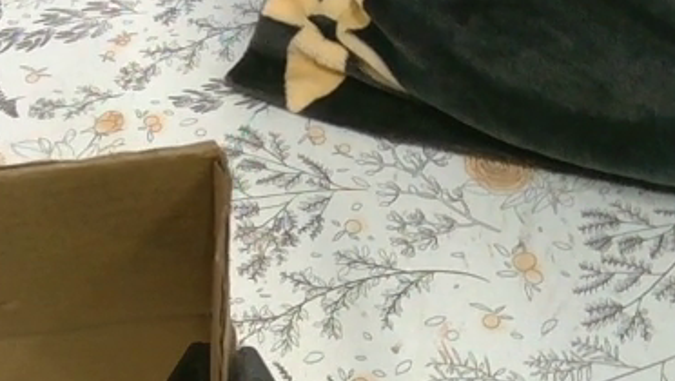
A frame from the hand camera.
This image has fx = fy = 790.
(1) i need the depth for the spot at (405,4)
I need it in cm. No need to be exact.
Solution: 46 cm
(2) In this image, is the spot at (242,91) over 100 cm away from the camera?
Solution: Nope
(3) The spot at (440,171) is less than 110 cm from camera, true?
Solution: Yep
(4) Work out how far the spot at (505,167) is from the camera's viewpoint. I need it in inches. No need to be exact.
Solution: 19 in
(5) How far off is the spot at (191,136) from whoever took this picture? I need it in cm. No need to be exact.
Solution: 47 cm
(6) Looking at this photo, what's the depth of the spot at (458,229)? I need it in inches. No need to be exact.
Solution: 18 in
